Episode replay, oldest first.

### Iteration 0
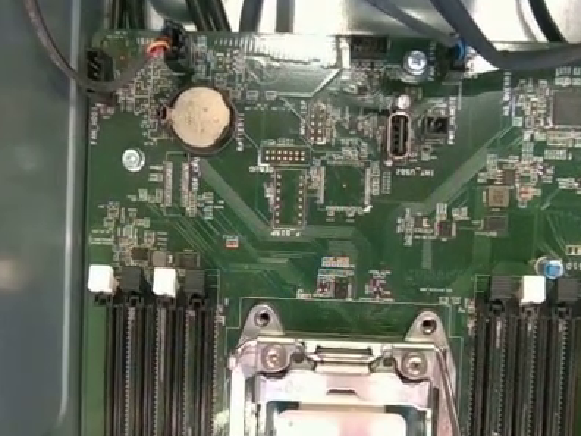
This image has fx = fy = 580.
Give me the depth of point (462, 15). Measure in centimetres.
From the lens, point (462, 15) is about 16.1 centimeters away.
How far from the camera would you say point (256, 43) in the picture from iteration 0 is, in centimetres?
The scene depth at point (256, 43) in the picture from iteration 0 is 20.2 centimeters.

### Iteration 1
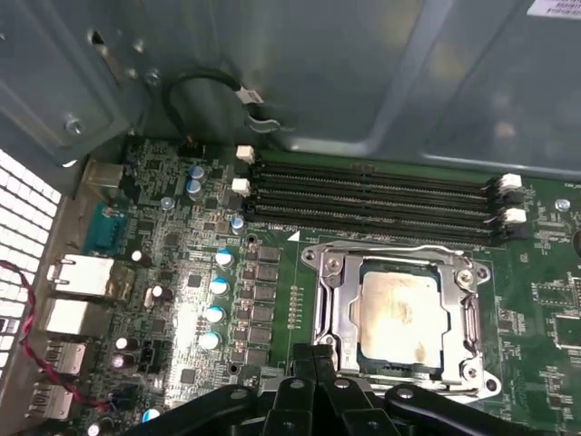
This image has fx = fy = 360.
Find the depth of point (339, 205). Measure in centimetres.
From where the picture was taken, point (339, 205) is about 20.4 centimeters away.
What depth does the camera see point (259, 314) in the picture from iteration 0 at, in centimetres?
Relative to the camera, point (259, 314) in the picture from iteration 0 sits at a depth of 19.7 centimeters.
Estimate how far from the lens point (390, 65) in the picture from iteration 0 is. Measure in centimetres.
The z-distance from the camera to point (390, 65) in the picture from iteration 0 is 19.8 centimeters.
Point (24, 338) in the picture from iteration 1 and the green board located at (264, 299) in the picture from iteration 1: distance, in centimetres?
The Euclidean distance from point (24, 338) in the picture from iteration 1 to the green board located at (264, 299) in the picture from iteration 1 measures 9.7 centimeters.
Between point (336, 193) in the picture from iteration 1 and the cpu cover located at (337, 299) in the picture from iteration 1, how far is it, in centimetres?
Measured in 3D, the distance from the cpu cover located at (337, 299) in the picture from iteration 1 to point (336, 193) in the picture from iteration 1 is 6.0 centimeters.
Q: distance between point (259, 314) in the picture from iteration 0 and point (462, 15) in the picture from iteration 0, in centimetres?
The direct distance between point (259, 314) in the picture from iteration 0 and point (462, 15) in the picture from iteration 0 works out to 11.2 centimeters.
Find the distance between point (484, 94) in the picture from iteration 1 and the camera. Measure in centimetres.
Point (484, 94) in the picture from iteration 1 appears at a camera distance of 15.9 centimeters.
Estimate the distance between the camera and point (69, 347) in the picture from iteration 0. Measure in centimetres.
The z-distance from the camera to point (69, 347) in the picture from iteration 0 is 19.6 centimeters.
